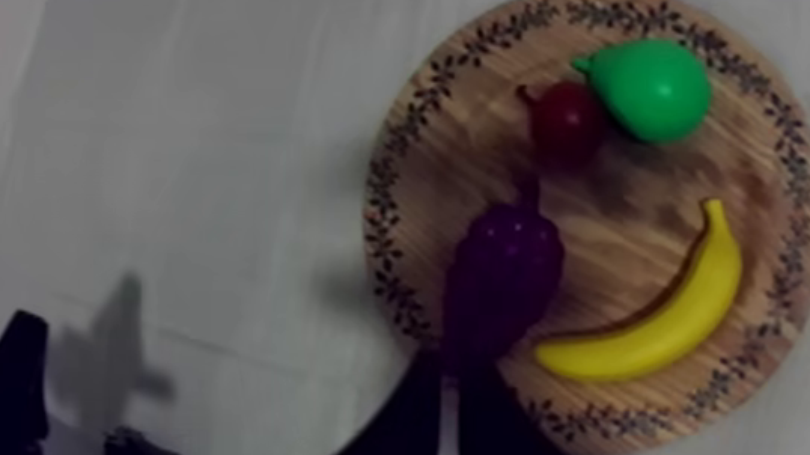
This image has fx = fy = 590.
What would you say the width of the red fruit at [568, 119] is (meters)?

0.047 meters

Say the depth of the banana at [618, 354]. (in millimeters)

329 millimeters

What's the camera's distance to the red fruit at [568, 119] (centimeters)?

33.5 centimeters

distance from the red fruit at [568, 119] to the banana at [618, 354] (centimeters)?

14.0 centimeters

